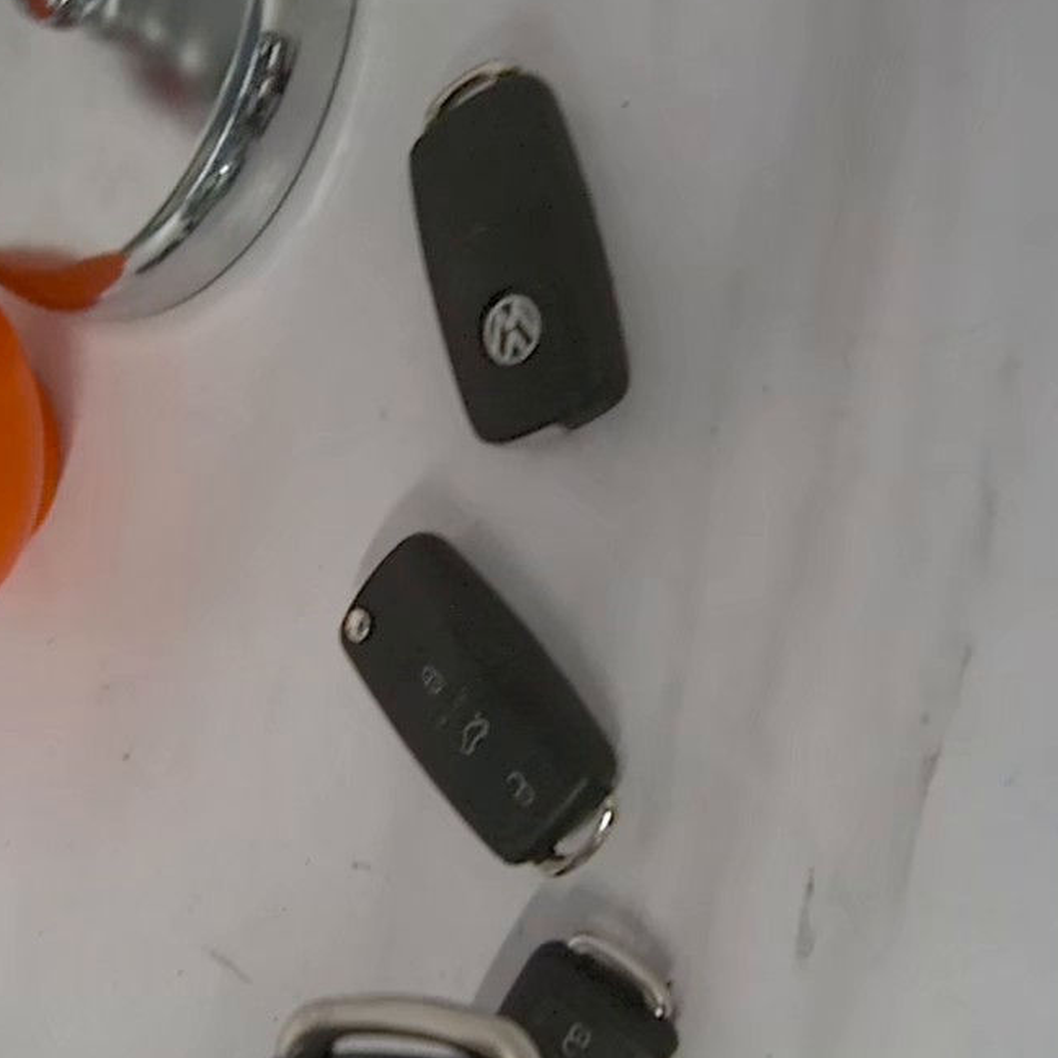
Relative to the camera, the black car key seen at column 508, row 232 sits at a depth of 21.1 centimeters.
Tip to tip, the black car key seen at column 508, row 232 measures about 6.8 centimeters.
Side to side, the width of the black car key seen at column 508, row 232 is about 3.5 centimeters.
